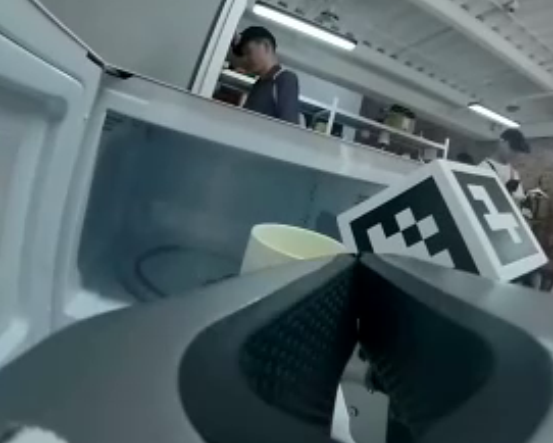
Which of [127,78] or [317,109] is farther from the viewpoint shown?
[317,109]

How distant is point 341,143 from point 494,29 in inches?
127.13

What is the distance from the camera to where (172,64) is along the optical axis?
65.4 centimetres

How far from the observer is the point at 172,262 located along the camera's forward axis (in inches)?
17.45

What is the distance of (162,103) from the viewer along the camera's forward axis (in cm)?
23.8

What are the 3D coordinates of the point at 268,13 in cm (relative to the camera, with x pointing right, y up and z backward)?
(-17.3, 192.0, -250.6)

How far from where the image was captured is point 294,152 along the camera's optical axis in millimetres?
270

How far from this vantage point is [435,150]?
4044 millimetres

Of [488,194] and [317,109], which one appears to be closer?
[488,194]

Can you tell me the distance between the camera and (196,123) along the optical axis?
24.7cm

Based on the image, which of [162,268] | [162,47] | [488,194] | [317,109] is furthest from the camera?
[317,109]

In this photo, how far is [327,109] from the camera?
3336 mm

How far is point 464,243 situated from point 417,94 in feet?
14.722

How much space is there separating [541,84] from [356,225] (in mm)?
4012

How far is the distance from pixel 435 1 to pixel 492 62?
148.4cm

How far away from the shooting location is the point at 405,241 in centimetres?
14.4

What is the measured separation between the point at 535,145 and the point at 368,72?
107.36 inches

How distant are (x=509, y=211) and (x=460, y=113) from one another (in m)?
4.731

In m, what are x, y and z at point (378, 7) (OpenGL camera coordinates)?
(0.961, 2.134, -2.467)

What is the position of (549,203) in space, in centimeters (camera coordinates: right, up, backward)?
(348.9, -3.5, -311.2)

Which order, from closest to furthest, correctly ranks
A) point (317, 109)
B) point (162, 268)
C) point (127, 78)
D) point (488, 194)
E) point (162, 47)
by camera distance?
point (488, 194) → point (127, 78) → point (162, 268) → point (162, 47) → point (317, 109)

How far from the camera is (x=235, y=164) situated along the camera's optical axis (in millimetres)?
403
